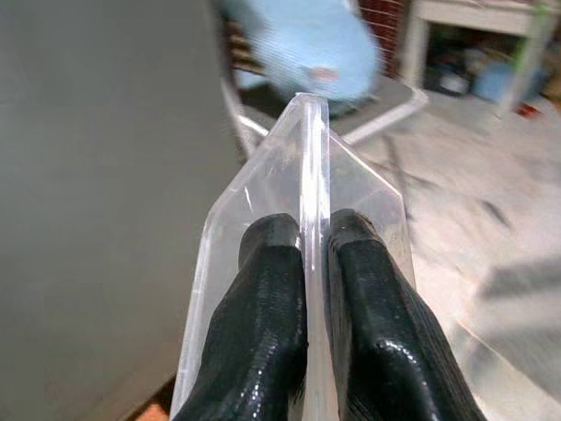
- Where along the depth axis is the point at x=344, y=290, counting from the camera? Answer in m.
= 0.067
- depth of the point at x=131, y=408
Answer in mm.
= 580
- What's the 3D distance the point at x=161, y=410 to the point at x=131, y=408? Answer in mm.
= 66
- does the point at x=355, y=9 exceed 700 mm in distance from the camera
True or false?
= True
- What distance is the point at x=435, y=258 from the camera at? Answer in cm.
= 101.9
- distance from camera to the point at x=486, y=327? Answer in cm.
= 89.0
